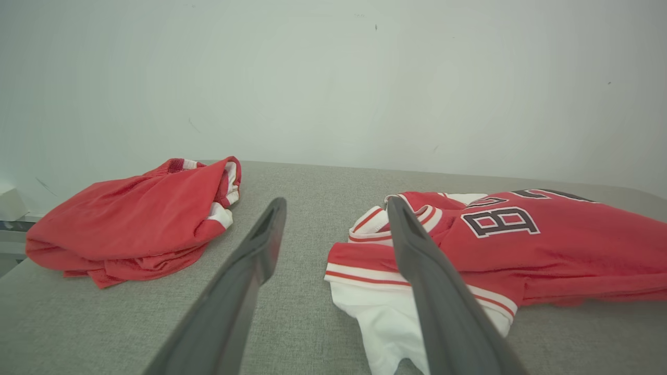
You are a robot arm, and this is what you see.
Operator: Pixel x=171, y=16 or pixel x=111, y=270: which one is nearer the camera?
Robot: pixel x=111, y=270
Operator: whats closer to the camera pixel x=222, y=36 or pixel x=605, y=294
Robot: pixel x=605, y=294
Operator: i need the depth for pixel x=477, y=78
Measure in cm.
Robot: 54.6
Operator: So how far away from us is pixel x=252, y=17 in this picture? Measure in cm.
Robot: 49.0
Operator: Distance, pixel x=605, y=294 to pixel x=222, y=36? Measure in cm.
Robot: 69.5
Operator: If you measured straight from pixel x=477, y=78 to pixel x=252, y=17 with a ruler, what would you get? Measure in cm.
Robot: 49.2
